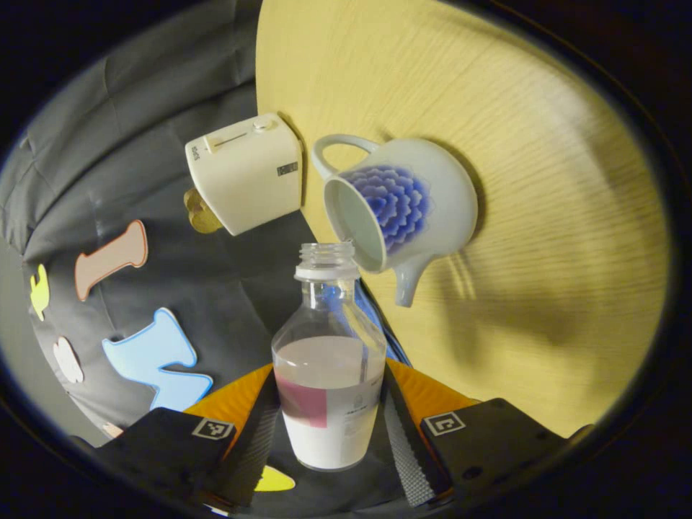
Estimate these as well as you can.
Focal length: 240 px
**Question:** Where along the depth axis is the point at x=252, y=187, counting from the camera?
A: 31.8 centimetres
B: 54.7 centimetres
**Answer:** A

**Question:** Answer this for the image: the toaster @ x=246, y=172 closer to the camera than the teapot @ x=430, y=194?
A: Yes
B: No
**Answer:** B

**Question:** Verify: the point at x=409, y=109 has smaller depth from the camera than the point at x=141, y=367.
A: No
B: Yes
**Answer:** B

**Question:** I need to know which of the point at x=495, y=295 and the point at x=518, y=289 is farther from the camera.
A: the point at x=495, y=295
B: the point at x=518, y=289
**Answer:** A

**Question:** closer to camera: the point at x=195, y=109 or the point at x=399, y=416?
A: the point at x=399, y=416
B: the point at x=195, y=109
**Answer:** A

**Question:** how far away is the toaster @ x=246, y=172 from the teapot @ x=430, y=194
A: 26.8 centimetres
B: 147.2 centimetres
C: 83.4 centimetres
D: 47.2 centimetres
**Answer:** A

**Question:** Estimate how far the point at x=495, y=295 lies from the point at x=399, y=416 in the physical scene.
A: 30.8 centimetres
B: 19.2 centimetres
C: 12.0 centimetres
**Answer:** C

